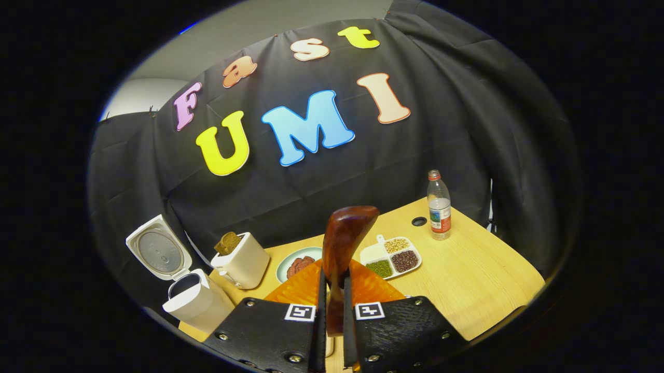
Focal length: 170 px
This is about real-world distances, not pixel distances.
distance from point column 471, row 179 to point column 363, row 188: 526mm
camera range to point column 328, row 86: 630mm
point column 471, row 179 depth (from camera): 563mm
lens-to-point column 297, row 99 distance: 651mm
